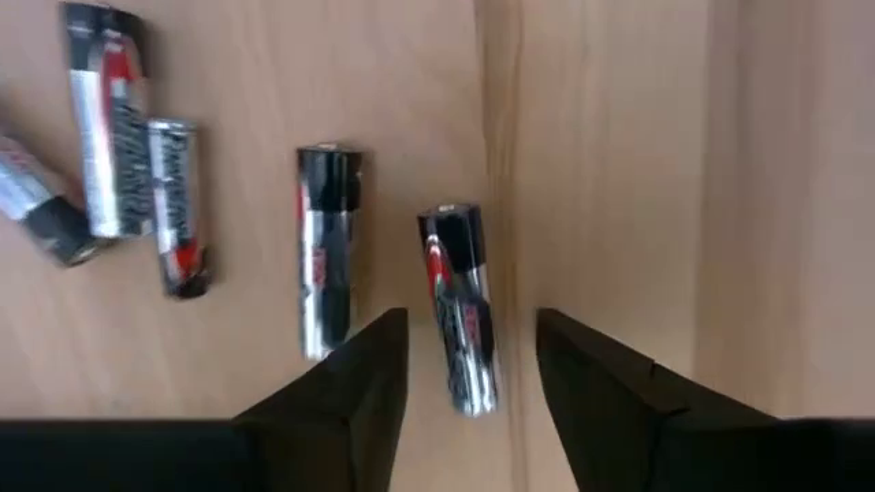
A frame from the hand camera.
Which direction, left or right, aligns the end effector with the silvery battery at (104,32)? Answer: left
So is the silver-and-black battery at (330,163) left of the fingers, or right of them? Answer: left
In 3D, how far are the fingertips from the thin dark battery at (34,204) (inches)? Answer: 4.3 inches
